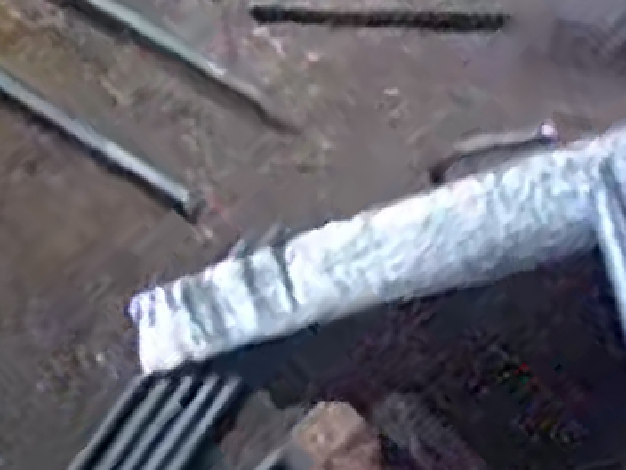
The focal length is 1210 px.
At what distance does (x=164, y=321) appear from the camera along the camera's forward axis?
1.604ft

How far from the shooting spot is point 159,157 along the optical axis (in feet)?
2.87

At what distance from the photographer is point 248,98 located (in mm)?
894

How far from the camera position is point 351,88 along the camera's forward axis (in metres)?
0.91

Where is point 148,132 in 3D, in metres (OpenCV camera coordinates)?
(-0.120, -0.075, 0.883)

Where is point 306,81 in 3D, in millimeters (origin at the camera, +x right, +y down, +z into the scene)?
(-5, -115, 911)

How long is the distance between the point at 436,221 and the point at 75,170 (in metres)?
0.45

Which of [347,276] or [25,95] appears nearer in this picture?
[347,276]

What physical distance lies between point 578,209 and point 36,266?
478mm

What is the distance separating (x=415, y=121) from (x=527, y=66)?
9.9 centimetres

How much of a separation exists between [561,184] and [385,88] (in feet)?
1.41

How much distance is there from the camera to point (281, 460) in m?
0.78

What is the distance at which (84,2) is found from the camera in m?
0.92

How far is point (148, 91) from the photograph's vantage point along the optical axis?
2.935 ft

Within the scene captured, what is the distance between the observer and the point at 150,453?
0.81 meters

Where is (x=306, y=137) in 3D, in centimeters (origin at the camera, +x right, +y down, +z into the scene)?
(-0.5, -7.1, 88.5)

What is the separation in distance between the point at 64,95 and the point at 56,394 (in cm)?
22.4

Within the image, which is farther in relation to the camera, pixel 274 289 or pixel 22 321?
pixel 22 321

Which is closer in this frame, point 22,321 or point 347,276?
point 347,276

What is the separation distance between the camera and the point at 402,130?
0.89 meters

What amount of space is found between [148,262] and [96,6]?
20.9 cm
